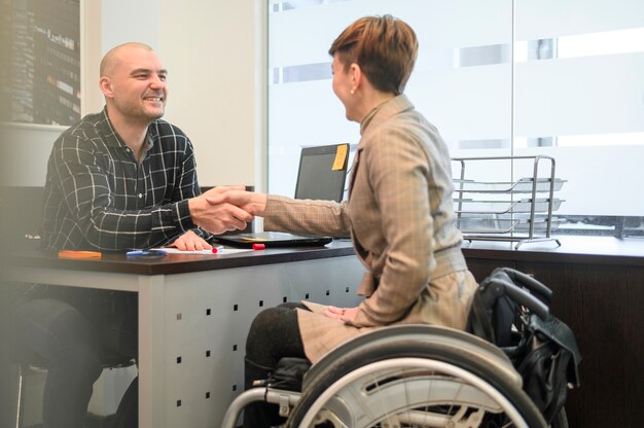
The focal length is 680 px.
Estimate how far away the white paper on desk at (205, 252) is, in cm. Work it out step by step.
Endpoints: (150, 250), (252, 250)
True size ≈ 26.8 cm
Apparent size = 252 - 150 = 102 px
Distance = focal length · true size / apparent size = 680 · 26.8 / 102 = 178.7 cm
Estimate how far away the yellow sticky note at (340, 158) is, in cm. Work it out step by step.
Endpoints: (344, 143), (337, 170)
True size ≈ 9.4 cm
Apparent size = √((344 - 337)² + (170 - 143)²) = 28 px
Distance = focal length · true size / apparent size = 680 · 9.4 / 28 = 228.3 cm
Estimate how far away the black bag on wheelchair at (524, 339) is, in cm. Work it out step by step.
Endpoints: (496, 268), (567, 427)
True size ≈ 31.8 cm
Apparent size = √((567 - 496)² + (427 - 268)²) = 174 px
Distance = focal length · true size / apparent size = 680 · 31.8 / 174 = 124.3 cm
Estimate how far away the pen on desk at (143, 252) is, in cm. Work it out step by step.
Endpoints: (126, 252), (166, 252)
True size ≈ 10.0 cm
Apparent size = 166 - 126 = 40 px
Distance = focal length · true size / apparent size = 680 · 10.0 / 40 = 170.0 cm
